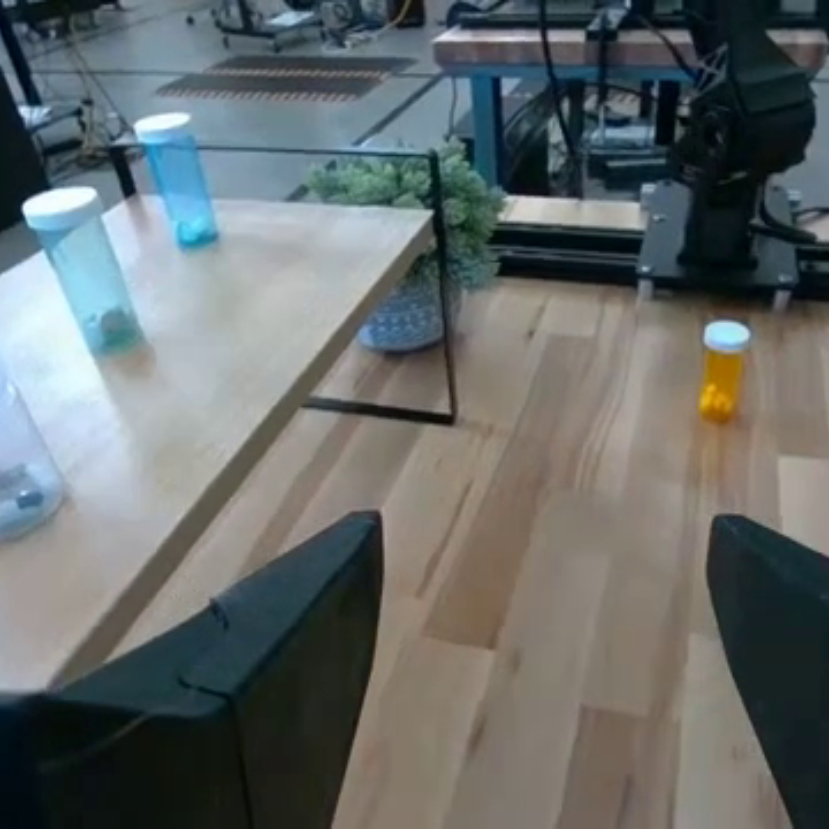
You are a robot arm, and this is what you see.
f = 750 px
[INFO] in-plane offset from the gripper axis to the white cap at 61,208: Left: 174 mm, then up: 35 mm.
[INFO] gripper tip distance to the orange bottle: 377 mm.
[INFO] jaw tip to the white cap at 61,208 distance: 263 mm.
